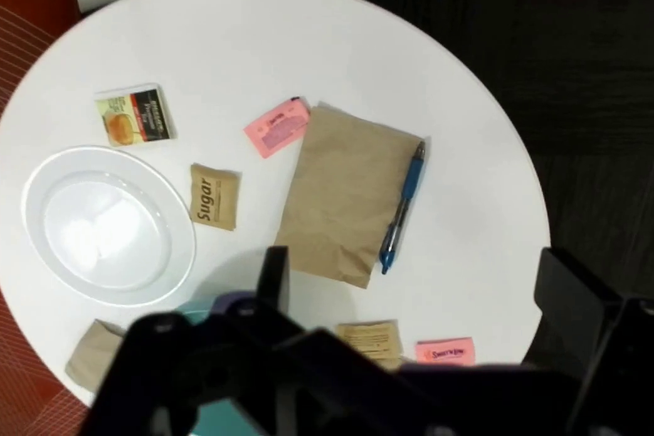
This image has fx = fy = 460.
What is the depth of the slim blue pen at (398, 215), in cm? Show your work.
Physical size ≈ 13.1 cm
Edges: (381, 271), (423, 141)
Size in pixels = √((423 − 381)² + (271 − 141)²) = 137 px
Depth = focal length × physical size ÷ size in pixels = 460 × 13.1 ÷ 137 = 44.0 cm
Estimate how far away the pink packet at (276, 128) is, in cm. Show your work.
Physical size ≈ 5.9 cm
Edges: (253, 143), (307, 110)
Size in pixels = √((307 − 253)² + (143 − 110)²) = 63 px
Depth = focal length × physical size ÷ size in pixels = 460 × 5.9 ÷ 63 = 43.1 cm
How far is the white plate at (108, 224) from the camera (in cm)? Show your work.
Physical size ≈ 18.0 cm
Edges: (44, 160), (173, 289)
Size in pixels = √((173 − 44)² + (289 − 160)²) = 182 px
Depth = focal length × physical size ÷ size in pixels = 460 × 18.0 ÷ 182 = 45.5 cm
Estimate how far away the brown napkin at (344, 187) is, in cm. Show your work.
Physical size ≈ 15.6 cm
Edges: (316, 275), (367, 121)
Size in pixels = √((367 − 316)² + (275 − 121)²) = 162 px
Depth = focal length × physical size ÷ size in pixels = 460 × 15.6 ÷ 162 = 44.3 cm
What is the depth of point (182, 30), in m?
0.396
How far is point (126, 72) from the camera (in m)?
0.414
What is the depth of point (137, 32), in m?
0.400
